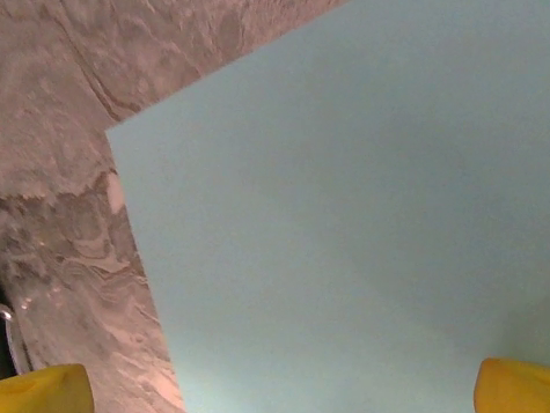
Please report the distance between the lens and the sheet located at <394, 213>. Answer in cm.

roughly 10.7 cm

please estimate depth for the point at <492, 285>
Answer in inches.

roughly 3.7 in

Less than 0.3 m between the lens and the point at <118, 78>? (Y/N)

Y

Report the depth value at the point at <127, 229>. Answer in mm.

roughly 199 mm

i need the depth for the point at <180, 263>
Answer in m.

roughly 0.176 m

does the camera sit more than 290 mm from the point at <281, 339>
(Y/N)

N

